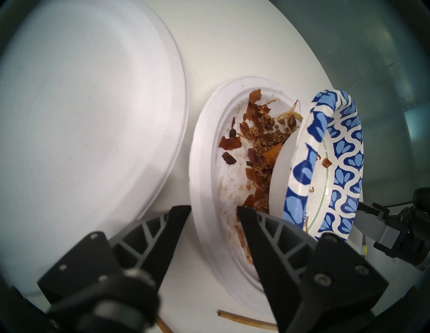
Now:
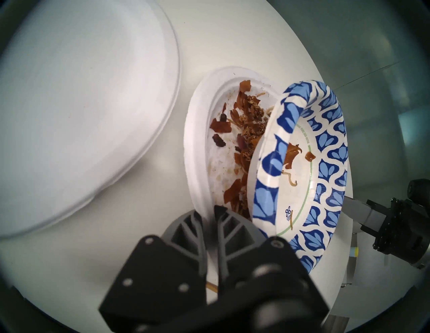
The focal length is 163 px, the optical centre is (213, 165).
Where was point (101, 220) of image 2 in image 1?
hidden
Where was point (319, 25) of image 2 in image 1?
[321, 24]
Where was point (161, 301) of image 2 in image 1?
on the gripper
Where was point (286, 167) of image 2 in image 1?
hidden
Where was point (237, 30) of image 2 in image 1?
[241, 36]
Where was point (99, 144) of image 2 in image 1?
[102, 184]
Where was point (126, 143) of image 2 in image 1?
[133, 179]
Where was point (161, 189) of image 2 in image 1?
hidden
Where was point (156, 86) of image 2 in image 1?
[160, 110]
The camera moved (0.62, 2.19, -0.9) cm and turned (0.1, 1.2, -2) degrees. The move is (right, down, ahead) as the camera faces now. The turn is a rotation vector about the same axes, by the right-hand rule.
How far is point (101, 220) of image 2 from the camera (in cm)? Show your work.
Match in image 1: hidden, so can't triangulate
Estimated depth ≈ 9.2 cm
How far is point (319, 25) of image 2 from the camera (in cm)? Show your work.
Match in image 1: (321, 24)
Lens distortion: too large to triangulate
Estimated depth ≈ 47.6 cm
